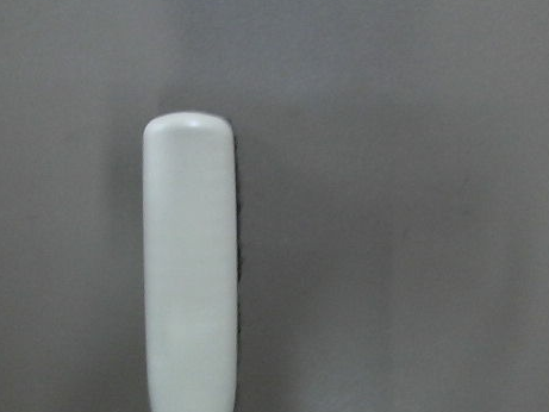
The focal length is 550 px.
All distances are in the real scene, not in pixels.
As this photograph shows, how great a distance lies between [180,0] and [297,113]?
8.4 cm

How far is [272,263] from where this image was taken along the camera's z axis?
0.947 feet

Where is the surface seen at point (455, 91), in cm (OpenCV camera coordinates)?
(9.2, -5.8, 28.7)

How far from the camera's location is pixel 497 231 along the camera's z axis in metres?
0.289

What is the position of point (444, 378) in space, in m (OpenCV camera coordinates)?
(0.089, 0.090, 0.291)

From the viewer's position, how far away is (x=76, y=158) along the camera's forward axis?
287 millimetres

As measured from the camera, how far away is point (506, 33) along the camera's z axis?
0.286m

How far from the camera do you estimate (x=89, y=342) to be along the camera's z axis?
29.0 cm

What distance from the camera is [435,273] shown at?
28.9 cm

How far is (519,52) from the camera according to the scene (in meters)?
0.287

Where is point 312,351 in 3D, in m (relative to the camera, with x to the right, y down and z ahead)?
(0.020, 0.077, 0.290)

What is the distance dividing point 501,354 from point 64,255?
9.27 inches

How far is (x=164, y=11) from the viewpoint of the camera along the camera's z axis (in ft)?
0.935

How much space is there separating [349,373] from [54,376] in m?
0.159

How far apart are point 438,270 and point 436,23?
0.414 feet

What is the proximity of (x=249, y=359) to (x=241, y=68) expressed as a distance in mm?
152

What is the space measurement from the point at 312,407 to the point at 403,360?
54 mm

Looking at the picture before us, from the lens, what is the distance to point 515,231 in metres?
0.289
